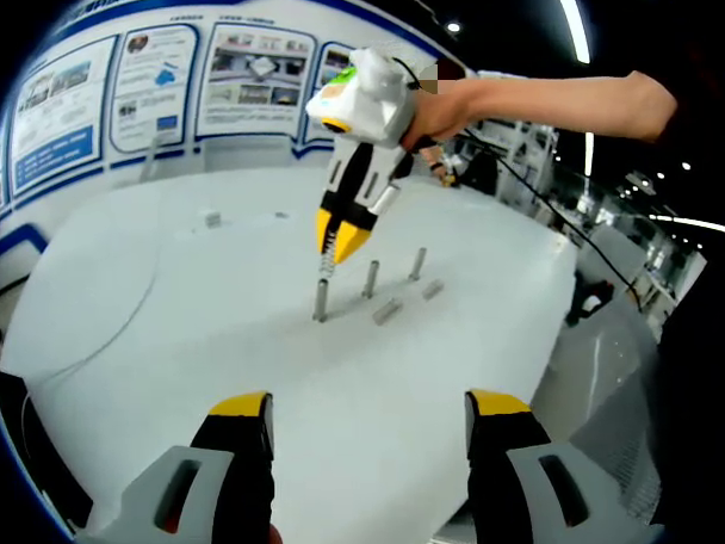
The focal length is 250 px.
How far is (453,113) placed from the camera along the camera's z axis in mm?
195

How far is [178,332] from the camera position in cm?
23.3

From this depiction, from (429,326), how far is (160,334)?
13.82 inches

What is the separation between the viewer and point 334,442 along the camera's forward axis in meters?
0.181

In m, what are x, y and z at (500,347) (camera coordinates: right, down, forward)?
(0.201, 0.110, 0.320)

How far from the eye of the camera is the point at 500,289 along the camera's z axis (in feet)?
1.539

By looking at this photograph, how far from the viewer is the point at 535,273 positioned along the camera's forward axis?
23.60 inches

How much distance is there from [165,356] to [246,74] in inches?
86.64

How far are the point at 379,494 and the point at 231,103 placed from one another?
91.17 inches

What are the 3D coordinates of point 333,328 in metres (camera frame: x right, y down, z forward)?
(-0.035, 0.068, 0.300)

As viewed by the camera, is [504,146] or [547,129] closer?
[504,146]

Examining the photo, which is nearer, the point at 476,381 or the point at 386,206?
the point at 386,206

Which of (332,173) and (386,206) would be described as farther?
(332,173)

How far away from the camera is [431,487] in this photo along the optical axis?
0.497 ft

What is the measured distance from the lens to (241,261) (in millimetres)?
377

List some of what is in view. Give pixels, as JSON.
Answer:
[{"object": "spring", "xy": [326, 265]}]

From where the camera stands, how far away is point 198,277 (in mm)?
322

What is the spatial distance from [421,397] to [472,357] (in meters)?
0.104
